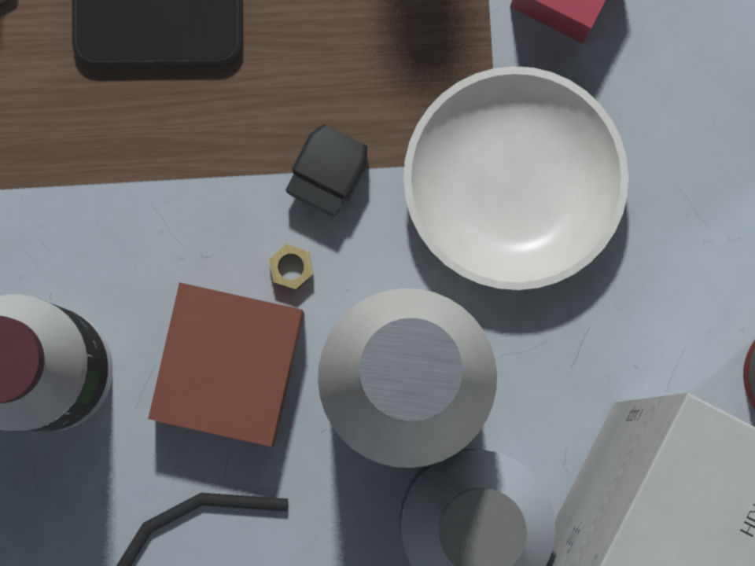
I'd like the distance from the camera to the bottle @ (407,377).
60.5 centimeters
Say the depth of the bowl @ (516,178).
83.7 centimeters
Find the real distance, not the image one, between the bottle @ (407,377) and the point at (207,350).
22.0 centimeters
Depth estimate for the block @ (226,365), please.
81.1 centimeters
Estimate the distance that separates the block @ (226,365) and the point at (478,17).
17.5 centimeters
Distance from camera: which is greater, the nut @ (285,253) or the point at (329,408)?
the nut @ (285,253)
